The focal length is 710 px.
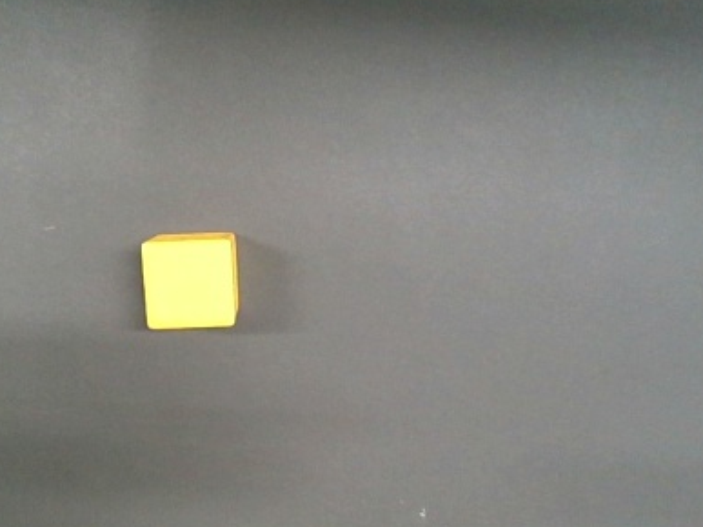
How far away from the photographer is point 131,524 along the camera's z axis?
17.81 inches

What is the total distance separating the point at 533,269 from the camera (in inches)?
18.32

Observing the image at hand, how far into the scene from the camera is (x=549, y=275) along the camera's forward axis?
46.7cm

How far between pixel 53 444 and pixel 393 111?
12.07 inches

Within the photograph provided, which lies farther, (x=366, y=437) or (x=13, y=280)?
(x=366, y=437)

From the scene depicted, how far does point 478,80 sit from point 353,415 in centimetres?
22.4

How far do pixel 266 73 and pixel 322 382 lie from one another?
197 millimetres

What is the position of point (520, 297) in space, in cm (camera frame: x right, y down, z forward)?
(10.7, 2.2, 46.6)

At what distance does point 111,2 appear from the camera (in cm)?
41.7

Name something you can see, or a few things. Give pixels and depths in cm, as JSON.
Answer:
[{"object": "block", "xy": [189, 282], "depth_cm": 39.0}]

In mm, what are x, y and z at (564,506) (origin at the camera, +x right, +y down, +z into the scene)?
(145, 167, 487)

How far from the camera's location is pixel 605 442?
0.48m

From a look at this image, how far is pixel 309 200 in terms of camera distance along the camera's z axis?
443mm

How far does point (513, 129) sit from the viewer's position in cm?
45.4

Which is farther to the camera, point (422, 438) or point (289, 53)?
point (422, 438)

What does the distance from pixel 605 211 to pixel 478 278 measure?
0.293 feet

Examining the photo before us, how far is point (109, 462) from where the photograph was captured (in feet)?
1.46

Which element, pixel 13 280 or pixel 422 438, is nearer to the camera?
pixel 13 280
